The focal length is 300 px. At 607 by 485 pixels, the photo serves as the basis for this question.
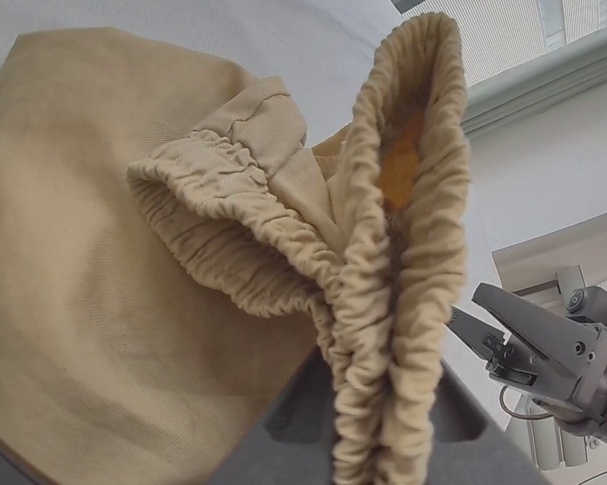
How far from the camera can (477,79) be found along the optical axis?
1282 mm

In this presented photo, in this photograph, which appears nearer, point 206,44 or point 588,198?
point 206,44

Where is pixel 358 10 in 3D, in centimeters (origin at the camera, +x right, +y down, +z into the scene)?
(10.4, -50.5, 52.9)

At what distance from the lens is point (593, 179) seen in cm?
118.6

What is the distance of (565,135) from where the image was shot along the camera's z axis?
4.159 feet

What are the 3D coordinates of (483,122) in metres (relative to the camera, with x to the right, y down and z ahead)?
(1.055, -0.684, 1.475)

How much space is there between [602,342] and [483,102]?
168.0cm

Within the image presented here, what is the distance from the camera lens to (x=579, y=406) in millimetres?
116

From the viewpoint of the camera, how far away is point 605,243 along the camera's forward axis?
1.57 meters

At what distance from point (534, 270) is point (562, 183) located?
87.8 cm

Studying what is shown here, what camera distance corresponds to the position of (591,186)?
1.20 m

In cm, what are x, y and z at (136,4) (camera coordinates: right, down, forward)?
(-13.4, -16.3, 16.9)

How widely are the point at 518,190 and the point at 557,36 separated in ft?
3.04

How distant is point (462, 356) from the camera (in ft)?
1.43

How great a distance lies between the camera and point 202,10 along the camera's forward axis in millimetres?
215

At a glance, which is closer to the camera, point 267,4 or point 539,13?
point 267,4

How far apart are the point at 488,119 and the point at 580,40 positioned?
2.331 feet

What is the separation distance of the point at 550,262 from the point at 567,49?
1.57 metres

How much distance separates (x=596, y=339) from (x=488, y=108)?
172.7 cm

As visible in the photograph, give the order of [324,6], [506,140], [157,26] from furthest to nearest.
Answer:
[506,140], [324,6], [157,26]

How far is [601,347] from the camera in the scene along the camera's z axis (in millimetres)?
112

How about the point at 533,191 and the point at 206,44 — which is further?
the point at 533,191

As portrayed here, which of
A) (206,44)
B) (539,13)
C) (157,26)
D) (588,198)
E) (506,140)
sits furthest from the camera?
(506,140)
